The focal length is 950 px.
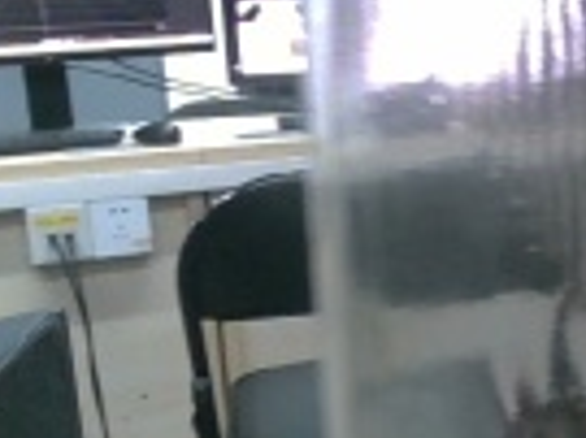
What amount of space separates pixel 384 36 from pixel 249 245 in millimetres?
890

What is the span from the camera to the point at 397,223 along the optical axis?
0.09 metres

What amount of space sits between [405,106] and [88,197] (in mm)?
1369

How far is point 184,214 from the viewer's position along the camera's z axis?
1.47 m

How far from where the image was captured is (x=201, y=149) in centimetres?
148.9

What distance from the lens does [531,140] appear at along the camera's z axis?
0.08m

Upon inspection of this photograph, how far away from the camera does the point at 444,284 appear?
90 mm

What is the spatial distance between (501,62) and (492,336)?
0.03 meters

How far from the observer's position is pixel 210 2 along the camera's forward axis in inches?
71.05

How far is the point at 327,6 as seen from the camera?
9.8cm

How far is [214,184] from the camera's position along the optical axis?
1.48 metres

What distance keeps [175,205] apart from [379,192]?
1382 mm

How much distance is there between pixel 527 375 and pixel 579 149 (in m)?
0.02

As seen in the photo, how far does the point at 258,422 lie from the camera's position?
1.23 meters

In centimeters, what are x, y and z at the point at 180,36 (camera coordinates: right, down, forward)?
(-19.6, -33.1, 180.3)

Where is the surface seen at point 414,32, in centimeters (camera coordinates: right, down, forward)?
(1.2, -1.7, 8.8)

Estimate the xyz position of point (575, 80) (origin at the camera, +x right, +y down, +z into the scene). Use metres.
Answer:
(0.025, -0.012, 0.080)
